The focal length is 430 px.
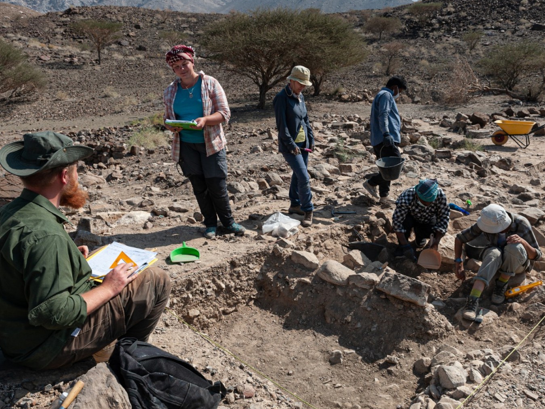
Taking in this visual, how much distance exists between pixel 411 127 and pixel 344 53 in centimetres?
523

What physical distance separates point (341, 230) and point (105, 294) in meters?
3.16

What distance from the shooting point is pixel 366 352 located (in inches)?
141

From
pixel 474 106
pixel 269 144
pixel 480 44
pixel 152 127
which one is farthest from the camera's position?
pixel 480 44

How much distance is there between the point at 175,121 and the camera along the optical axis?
12.5 ft

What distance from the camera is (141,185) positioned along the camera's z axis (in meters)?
7.23

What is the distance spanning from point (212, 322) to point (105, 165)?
5695 millimetres

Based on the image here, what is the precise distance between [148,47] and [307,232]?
24602mm

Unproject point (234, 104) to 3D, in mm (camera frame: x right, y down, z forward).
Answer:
(-1299, -3474, 14822)

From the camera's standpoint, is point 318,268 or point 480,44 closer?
point 318,268

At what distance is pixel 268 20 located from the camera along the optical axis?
46.9 feet

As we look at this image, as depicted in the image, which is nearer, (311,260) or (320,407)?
(320,407)

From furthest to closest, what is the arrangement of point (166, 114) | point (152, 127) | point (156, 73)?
point (156, 73) → point (152, 127) → point (166, 114)

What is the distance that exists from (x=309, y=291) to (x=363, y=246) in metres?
1.04

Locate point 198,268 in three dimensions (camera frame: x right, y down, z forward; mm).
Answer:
(-665, 574, 3857)

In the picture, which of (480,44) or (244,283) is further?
(480,44)

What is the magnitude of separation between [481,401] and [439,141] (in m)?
7.62

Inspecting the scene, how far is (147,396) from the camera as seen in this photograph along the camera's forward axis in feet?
6.98

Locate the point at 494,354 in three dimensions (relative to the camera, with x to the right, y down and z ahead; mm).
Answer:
(1657, 1118, 3133)

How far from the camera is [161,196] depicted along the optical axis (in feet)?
21.2

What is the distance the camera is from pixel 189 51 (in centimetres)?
376

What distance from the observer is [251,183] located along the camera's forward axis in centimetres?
641

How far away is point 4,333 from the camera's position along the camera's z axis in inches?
83.0
